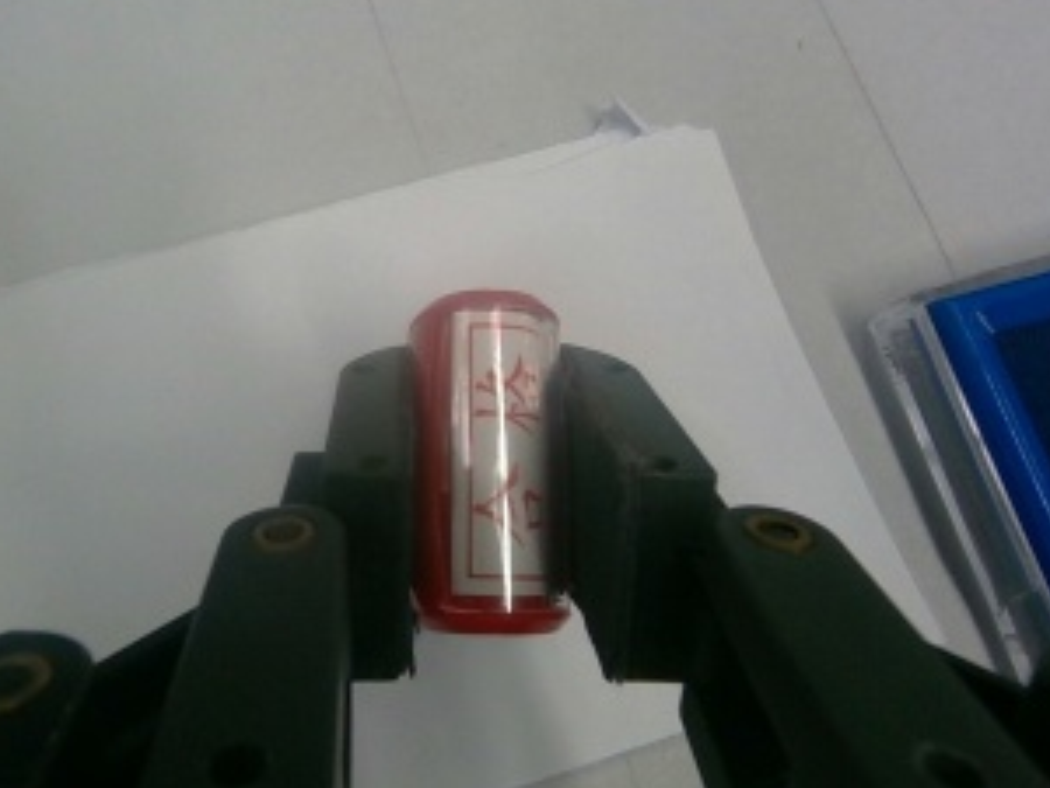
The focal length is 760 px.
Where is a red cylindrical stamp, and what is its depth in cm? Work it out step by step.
Location: (484, 341)
Edges: (483, 292), (492, 631)
Size in the image = √((492 - 483)² + (631 - 292)²) = 339 px
Physical size ≈ 4.1 cm
Depth = focal length × physical size / size in the image = 760 × 4.1 / 339 = 9.2 cm
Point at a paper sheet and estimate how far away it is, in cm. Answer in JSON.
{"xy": [134, 376], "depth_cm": 13.6}
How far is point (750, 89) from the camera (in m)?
0.155
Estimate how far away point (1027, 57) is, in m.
0.158
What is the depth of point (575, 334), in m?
0.138
